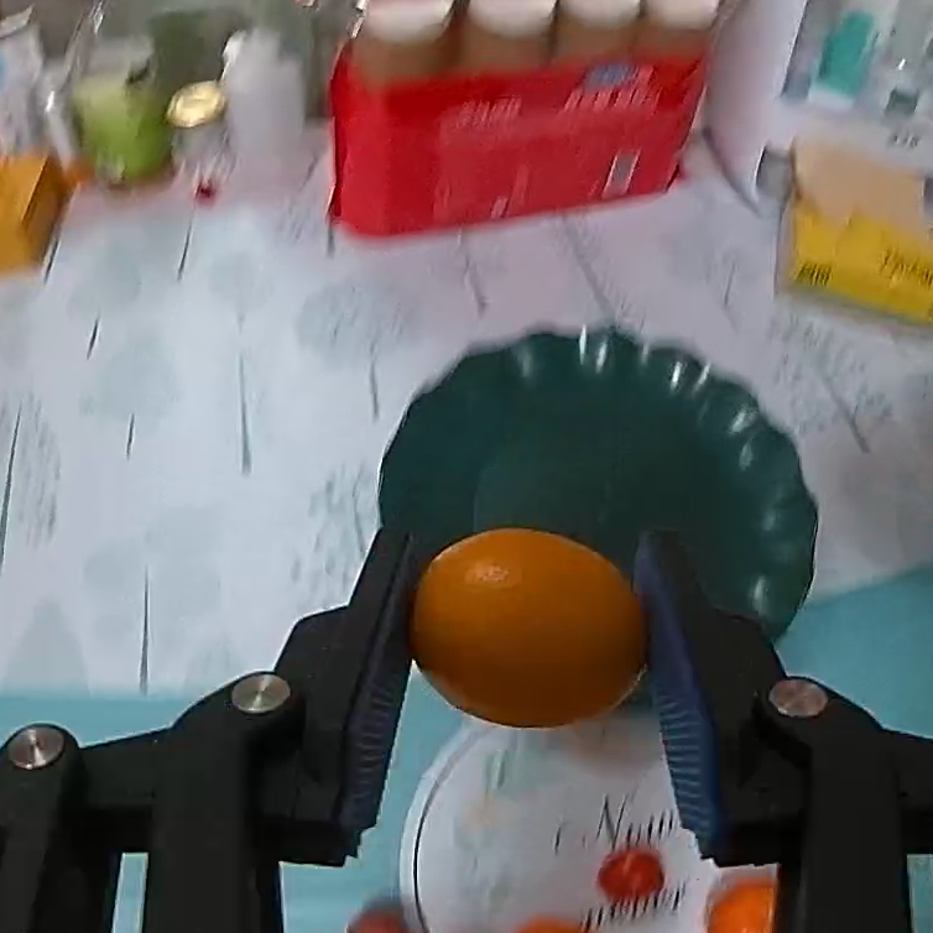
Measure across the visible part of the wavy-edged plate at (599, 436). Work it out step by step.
Physical span ~ 23.8 cm
Opposite edges: (406, 412), (817, 513)
Apparent span = sqrt((817 - 406)**2 + (513 - 412)**2) = 423 px
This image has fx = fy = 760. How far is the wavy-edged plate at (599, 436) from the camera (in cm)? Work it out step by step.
Depth = focal length * physical span / apparent span = 760 * 23.8 / 423 = 42.8 cm
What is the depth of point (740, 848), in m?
0.061
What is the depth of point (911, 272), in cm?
50.4
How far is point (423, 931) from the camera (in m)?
0.263
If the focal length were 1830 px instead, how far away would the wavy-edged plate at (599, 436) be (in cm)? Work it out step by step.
Depth = focal length * physical span / apparent span = 1830 * 23.8 / 423 = 103.0 cm
